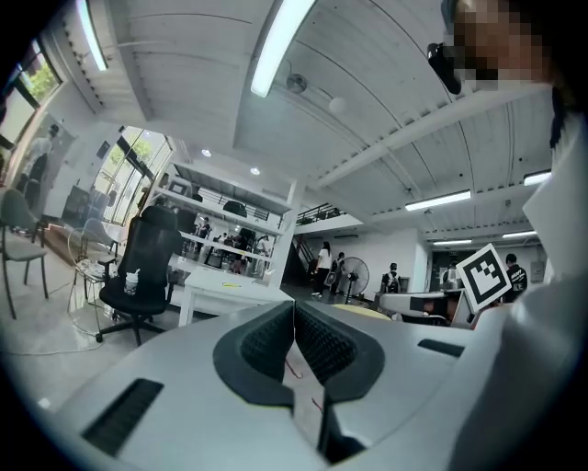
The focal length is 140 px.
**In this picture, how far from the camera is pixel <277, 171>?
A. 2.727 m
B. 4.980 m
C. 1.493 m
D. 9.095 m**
A.

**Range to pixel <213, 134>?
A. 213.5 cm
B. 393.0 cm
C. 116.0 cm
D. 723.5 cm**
A.

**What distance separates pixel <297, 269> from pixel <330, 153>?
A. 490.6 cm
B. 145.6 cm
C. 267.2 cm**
A.

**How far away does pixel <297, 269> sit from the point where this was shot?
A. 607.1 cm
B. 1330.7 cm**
A.

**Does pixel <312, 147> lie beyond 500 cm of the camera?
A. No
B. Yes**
A.

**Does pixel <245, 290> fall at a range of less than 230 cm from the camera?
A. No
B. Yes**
B.

